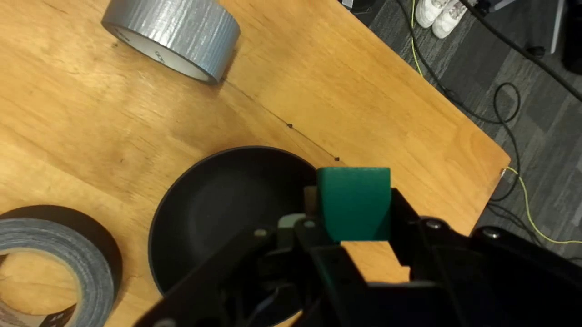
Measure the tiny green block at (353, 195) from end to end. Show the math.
Physical span ~ 3.3 cm
Edges: (353, 167), (354, 240)
Span in pixels = sqrt((354 - 353)**2 + (240 - 167)**2) = 73 px
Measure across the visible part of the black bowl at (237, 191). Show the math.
Physical span ~ 14.3 cm
Edges: (149, 246), (299, 158)
Span in pixels = sqrt((299 - 149)**2 + (246 - 158)**2) = 174 px
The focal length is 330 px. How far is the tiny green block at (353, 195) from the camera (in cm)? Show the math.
Depth = focal length * physical span / span in pixels = 330 * 3.3 / 73 = 14.9 cm
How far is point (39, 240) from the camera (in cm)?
25.9
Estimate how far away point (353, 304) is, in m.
0.08
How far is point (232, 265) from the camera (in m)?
0.10
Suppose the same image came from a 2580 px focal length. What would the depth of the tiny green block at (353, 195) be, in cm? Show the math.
Depth = focal length * physical span / span in pixels = 2580 * 3.3 / 73 = 116.6 cm
